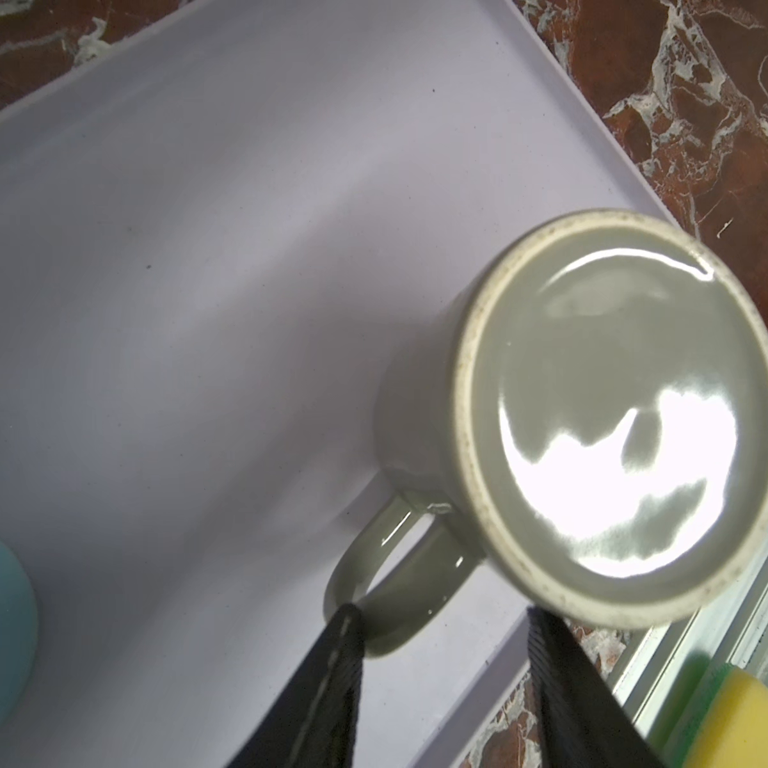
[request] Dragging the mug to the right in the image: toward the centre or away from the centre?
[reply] Away from the centre.
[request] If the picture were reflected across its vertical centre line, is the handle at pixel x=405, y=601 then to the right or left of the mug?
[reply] Right.
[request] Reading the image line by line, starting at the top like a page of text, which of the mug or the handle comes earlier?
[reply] The mug.
